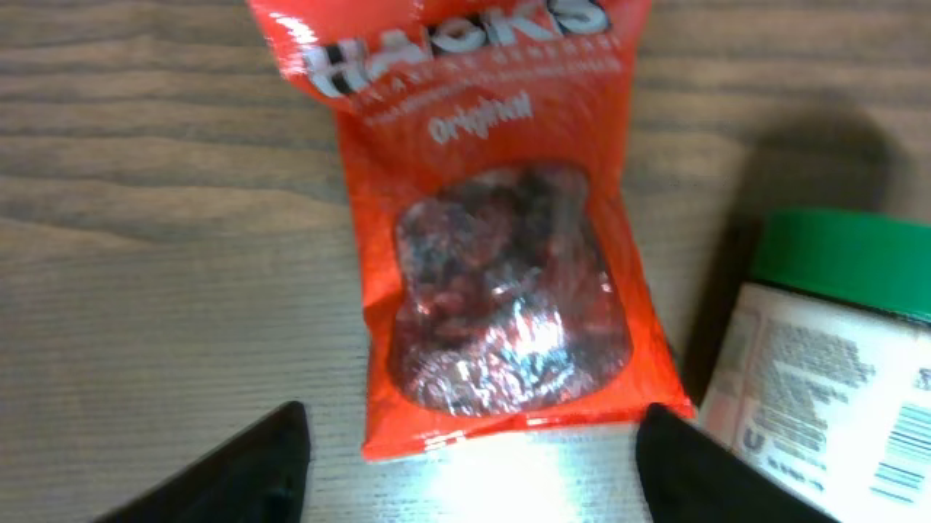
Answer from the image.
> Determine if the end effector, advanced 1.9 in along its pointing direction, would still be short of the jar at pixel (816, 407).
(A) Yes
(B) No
(B)
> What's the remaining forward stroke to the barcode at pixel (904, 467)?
1.2 cm.
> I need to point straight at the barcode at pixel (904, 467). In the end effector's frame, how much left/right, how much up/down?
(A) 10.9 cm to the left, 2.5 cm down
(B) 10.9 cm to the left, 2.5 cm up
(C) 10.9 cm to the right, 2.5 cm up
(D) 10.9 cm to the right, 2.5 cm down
(D)
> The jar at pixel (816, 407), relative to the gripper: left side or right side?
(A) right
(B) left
(A)
